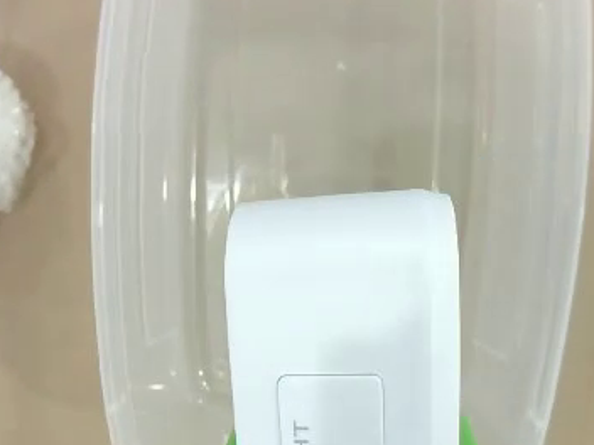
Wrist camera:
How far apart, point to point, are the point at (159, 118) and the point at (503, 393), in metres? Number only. 0.220
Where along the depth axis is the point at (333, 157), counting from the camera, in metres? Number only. 0.355
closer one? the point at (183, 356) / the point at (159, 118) point at (159, 118)
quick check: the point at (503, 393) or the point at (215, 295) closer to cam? point at (503, 393)
